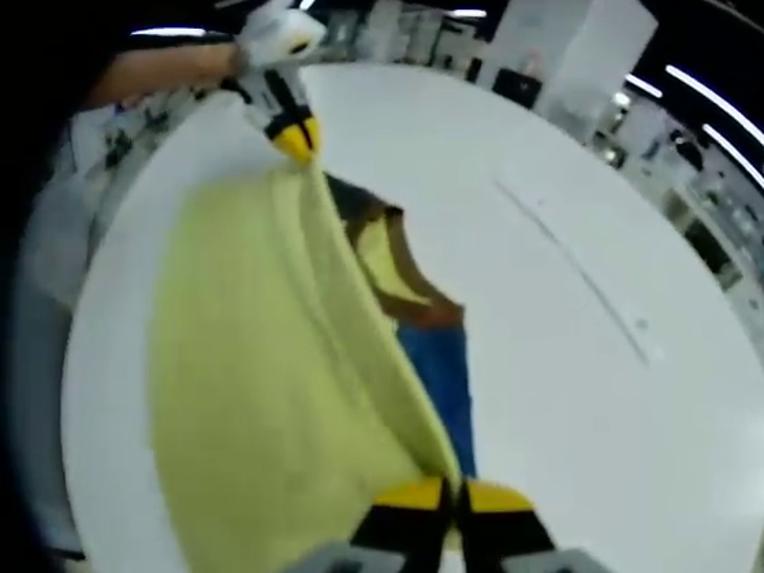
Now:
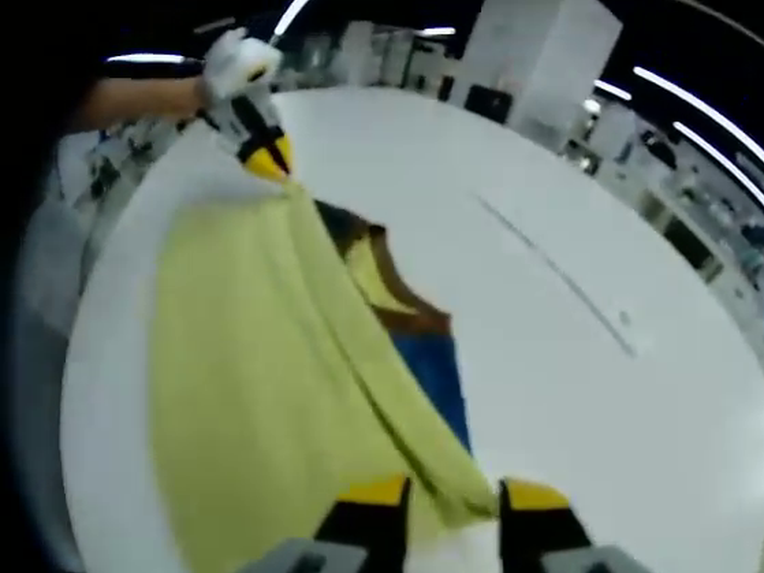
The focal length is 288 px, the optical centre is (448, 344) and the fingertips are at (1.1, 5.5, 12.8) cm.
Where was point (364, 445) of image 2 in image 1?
[367, 445]
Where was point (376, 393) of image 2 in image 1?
[378, 389]
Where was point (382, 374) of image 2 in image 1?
[384, 369]
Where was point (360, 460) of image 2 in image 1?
[363, 461]
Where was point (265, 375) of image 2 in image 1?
[268, 363]
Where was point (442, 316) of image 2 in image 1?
[455, 308]
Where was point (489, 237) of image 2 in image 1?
[509, 226]
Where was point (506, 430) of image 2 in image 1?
[511, 433]
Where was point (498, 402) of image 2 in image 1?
[505, 403]
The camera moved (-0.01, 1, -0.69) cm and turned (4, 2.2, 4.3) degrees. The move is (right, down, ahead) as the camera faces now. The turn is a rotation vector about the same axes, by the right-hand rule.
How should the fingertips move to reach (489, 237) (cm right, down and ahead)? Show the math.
Same point in image 1: (509, 226)
Lens distortion: small
Without the rotation = (509, 226) rotated by (-4, -2.2, -4.3) degrees = (488, 246)
Shift in y = 246 - 237 = 9 px, too small to triangulate
Estimated depth ≈ 30.9 cm
Right of the camera ≈ 4.7 cm
Down from the camera ≈ -12.2 cm
From the fingertips = (right, down, depth) - fingertips = (4.7, -12.2, 30.9) - (1.1, 5.5, 12.8) = (3.6, -17.7, 18.1) cm
Between the fingers? no
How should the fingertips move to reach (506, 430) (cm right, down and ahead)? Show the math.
Same point in image 1: (511, 433)
Lens distortion: small
Without the rotation = (511, 433) rotated by (-4, -2.2, -4.3) degrees = (508, 450)
Shift in y = 450 - 430 = 20 px
Pixels from centre = 450 - 344 = 106 px
Depth = (focal length * move down - pixels from centre * move ahead) / shift = (288 * 1 - 106 * (-0.69)) / 20 = (288 - (-73.14)) / 20 = 361.14 / 20 = 18.1 cm
Right of the camera ≈ 3.8 cm
Down from the camera ≈ 5.7 cm
From the fingertips = (right, down, depth) - fingertips = (3.8, 5.7, 18.1) - (1.1, 5.5, 12.8) = (2.7, 0.2, 5.3) cm
Between the fingers? no
